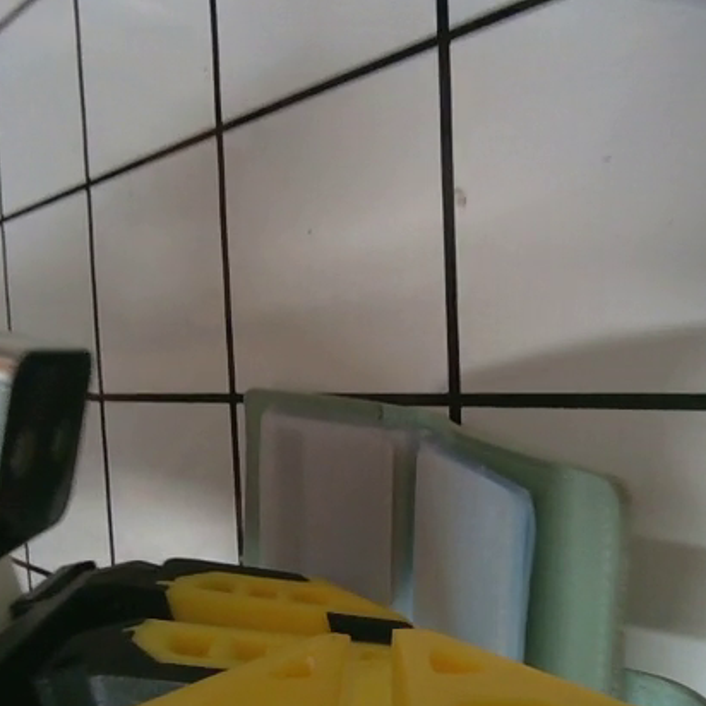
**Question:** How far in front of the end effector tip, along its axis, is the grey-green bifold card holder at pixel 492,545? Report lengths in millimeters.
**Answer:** approx. 71 mm

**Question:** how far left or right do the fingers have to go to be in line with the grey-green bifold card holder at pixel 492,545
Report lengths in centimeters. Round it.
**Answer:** right 3 cm

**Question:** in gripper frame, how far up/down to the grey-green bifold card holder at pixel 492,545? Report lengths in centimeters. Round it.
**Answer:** down 3 cm

